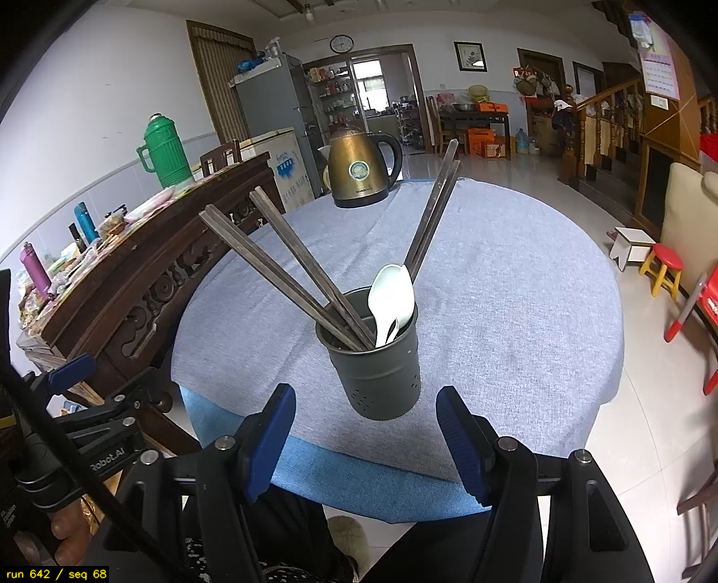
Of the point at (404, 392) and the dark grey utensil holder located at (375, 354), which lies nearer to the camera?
dark grey utensil holder located at (375, 354)
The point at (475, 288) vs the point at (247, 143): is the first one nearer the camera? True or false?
true
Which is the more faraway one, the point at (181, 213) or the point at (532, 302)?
point at (181, 213)
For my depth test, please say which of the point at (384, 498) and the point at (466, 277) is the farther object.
point at (466, 277)
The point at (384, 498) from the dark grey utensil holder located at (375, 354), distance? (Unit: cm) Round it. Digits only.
12
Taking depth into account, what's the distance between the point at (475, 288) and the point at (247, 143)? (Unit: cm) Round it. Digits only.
175
